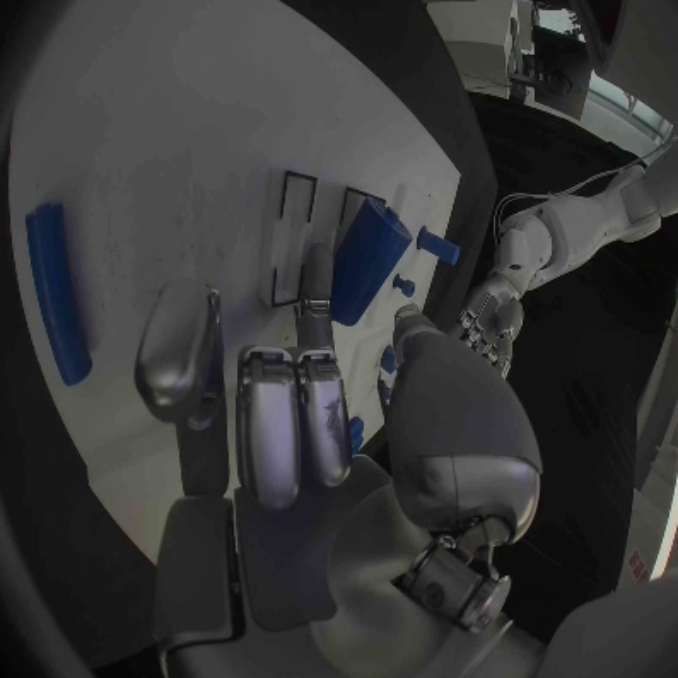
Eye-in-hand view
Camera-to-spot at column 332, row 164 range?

0.120 m

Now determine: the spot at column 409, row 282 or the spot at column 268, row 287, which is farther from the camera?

The spot at column 409, row 282

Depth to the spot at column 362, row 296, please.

0.135 m

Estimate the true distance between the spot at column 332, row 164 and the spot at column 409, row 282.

0.118 m

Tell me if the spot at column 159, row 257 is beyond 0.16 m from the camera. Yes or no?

No

